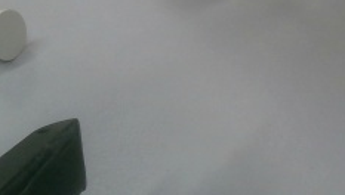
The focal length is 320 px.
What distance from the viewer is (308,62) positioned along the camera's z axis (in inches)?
7.59

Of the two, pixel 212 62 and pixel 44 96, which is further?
pixel 212 62

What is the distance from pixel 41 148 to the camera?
7.4 cm

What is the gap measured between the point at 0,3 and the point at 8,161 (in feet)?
0.58

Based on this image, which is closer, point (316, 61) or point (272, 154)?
point (272, 154)

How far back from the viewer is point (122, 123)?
0.510 ft

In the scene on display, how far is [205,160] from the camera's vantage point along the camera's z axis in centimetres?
14.4

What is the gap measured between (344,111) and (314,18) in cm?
8.5

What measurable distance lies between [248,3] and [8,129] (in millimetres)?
173

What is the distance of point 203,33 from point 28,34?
0.10 metres

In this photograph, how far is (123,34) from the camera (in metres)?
0.20

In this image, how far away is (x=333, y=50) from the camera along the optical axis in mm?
202

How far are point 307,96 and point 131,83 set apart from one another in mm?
97

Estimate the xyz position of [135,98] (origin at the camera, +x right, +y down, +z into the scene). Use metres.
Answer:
(-0.019, 0.001, 0.166)

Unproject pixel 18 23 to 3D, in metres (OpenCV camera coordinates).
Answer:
(-0.081, -0.039, 0.176)

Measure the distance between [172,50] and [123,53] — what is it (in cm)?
2.9

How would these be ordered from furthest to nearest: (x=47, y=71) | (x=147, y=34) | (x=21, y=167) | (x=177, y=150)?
(x=147, y=34) → (x=47, y=71) → (x=177, y=150) → (x=21, y=167)

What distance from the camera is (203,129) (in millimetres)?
156

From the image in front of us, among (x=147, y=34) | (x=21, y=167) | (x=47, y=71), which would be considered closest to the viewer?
(x=21, y=167)

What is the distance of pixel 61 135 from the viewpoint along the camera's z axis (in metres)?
0.08

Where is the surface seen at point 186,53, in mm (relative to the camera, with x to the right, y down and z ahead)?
(8, -26, 191)

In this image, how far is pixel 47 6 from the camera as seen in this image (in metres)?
0.21

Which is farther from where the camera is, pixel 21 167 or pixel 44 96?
pixel 44 96
